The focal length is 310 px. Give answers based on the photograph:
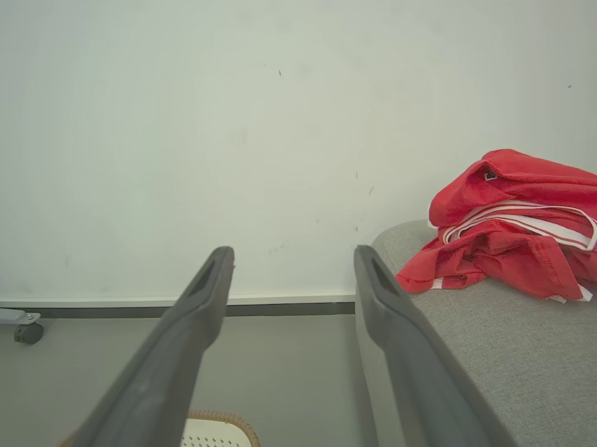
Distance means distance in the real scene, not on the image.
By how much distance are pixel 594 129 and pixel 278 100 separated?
2.079 ft

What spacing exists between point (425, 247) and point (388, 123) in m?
0.308

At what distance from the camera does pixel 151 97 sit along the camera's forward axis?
2.045 feet

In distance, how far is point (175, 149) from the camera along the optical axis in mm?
659

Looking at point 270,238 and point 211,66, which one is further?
point 270,238

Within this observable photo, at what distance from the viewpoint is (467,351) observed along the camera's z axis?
0.275 m

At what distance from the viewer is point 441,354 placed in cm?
6.6

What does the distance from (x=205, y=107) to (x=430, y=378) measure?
65.7 cm

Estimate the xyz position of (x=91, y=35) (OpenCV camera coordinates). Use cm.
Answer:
(-39.0, -35.6, 58.5)

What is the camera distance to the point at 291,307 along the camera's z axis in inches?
31.09

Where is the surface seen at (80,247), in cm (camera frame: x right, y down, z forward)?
(-55.1, 6.0, 76.1)

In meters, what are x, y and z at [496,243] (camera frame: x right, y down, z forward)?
(0.210, 0.021, 0.312)

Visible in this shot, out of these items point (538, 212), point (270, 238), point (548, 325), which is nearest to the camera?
point (548, 325)

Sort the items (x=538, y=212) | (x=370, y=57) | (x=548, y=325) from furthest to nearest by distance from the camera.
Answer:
(x=370, y=57)
(x=538, y=212)
(x=548, y=325)

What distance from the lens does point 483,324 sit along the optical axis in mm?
291

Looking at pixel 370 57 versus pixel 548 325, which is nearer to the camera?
pixel 548 325

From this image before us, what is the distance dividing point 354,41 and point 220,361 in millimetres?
722

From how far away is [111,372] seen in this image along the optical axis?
64.9 centimetres

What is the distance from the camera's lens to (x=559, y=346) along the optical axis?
246 mm

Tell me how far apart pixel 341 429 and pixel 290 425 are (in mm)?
96

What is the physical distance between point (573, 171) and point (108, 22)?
30.60 inches

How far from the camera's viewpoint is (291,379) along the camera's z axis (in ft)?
2.064
